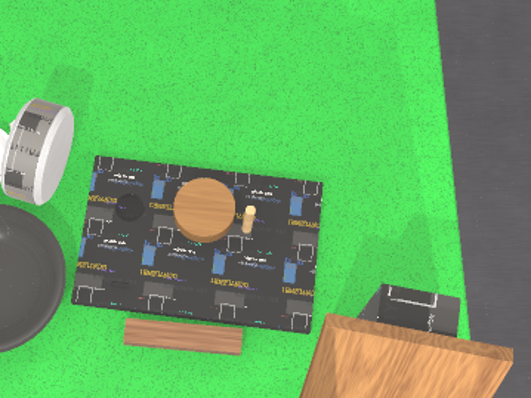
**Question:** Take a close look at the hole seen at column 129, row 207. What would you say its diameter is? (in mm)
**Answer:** about 25 millimetres

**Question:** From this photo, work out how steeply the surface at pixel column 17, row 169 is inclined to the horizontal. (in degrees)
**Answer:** about 45 degrees

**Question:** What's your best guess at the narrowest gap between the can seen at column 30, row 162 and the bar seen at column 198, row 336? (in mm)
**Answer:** about 116 millimetres

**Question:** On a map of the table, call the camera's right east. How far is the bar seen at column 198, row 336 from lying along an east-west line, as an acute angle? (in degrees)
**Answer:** about 4 degrees

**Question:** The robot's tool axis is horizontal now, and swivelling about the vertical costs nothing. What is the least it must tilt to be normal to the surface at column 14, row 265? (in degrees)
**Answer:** about 90 degrees

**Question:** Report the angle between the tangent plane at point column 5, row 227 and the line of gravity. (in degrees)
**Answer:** about 50 degrees

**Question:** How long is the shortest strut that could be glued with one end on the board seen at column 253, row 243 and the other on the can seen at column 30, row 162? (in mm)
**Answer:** about 22 millimetres

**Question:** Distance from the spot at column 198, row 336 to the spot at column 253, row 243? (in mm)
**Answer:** about 91 millimetres

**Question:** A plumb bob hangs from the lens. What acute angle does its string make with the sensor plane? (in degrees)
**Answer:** about 70 degrees

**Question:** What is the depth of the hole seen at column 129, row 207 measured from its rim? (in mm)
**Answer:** about 9 millimetres

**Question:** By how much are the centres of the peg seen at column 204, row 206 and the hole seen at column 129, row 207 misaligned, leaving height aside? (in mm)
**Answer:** about 63 millimetres

